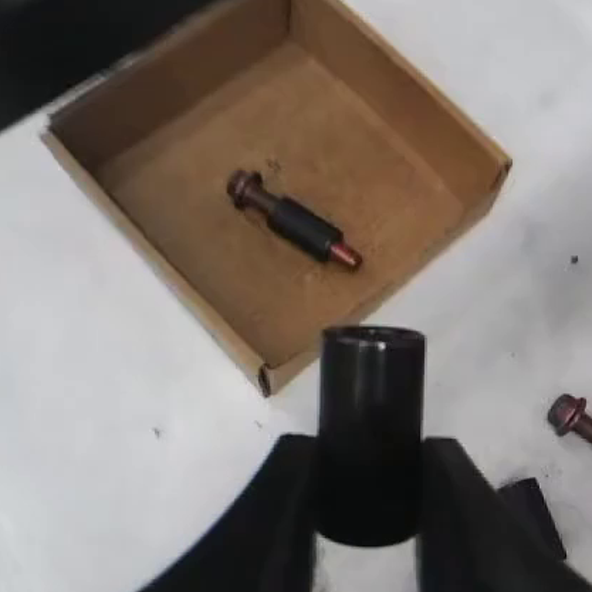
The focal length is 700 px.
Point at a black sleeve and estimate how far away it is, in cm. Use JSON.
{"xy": [372, 416], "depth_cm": 11.0}
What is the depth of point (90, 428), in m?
0.31
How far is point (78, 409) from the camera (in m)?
0.31
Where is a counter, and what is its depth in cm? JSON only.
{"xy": [77, 459], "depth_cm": 30.1}
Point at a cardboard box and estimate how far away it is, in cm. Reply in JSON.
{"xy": [402, 95], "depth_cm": 35.0}
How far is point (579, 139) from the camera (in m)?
0.38
